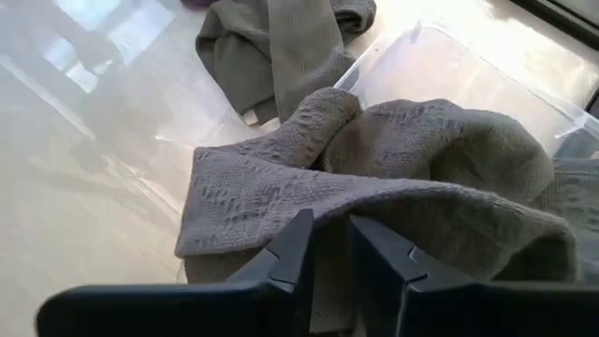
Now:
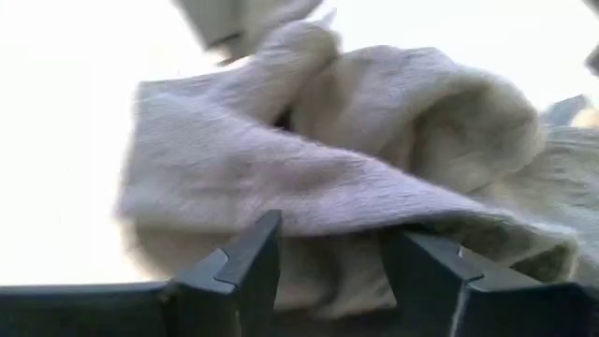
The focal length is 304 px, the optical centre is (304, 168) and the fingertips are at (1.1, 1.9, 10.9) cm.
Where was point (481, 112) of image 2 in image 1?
[489, 151]
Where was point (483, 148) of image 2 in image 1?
[496, 182]
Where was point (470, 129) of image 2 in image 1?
[482, 167]
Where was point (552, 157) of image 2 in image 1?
[565, 187]
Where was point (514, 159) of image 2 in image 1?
[525, 190]
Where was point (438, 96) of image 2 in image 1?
[450, 139]
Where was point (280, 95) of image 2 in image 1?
[311, 148]
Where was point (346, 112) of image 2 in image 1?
[371, 158]
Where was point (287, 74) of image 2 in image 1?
[318, 129]
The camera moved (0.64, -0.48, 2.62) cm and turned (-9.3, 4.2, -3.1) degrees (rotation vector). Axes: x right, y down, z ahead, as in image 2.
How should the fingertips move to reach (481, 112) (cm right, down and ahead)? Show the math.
Same point in image 1: (489, 151)
Lens distortion: small
With the camera's turn undone = (489, 151) rotated by (9.3, -4.2, 3.1) degrees = (465, 112)
Disparity in x = 465 − 481 = -16 px
Pixels from centre = 465 − 304 = 161 px
Depth = (focal length × move right − pixels from centre × move ahead) / disparity = (304 × 0.64 − 161 × 2.62) / (-16) = (194.56 − 421.82) / (-16) = -227.26 / (-16) = 14.2 cm
Right of the camera = (x − centre x) × depth / focal length = (481 − 304) × 14.2 / 304 = 8.3 cm
Down from the camera = (y − centre y) × depth / focal length = (112 − 168) × 14.2 / 304 = -2.6 cm
Offset = (right, down, depth) − fingertips = (8.3, -2.6, 14.2) − (1.1, 1.9, 10.9) = (7.2, -4.5, 3.3) cm
Would the fingertips close on that exact spot? no
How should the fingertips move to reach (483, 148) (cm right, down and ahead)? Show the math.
Same point in image 1: (496, 182)
Lens distortion: small
With the camera's turn undone = (496, 182) rotated by (9.3, -4.2, 3.1) degrees = (467, 142)
Disparity in x = 467 − 483 = -16 px
Pixels from centre = 467 − 304 = 163 px
Depth = (focal length × move right − pixels from centre × move ahead) / disparity = (304 × 0.64 − 163 × 2.62) / (-16) = (194.56 − 427.06) / (-16) = -232.5 / (-16) = 14.5 cm
Right of the camera = (x − centre x) × depth / focal length = (483 − 304) × 14.5 / 304 = 8.5 cm
Down from the camera = (y − centre y) × depth / focal length = (148 − 168) × 14.5 / 304 = -1.0 cm
Offset = (right, down, depth) − fingertips = (8.5, -1.0, 14.5) − (1.1, 1.9, 10.9) = (7.4, -2.9, 3.6) cm
Would the fingertips close on that exact spot? no
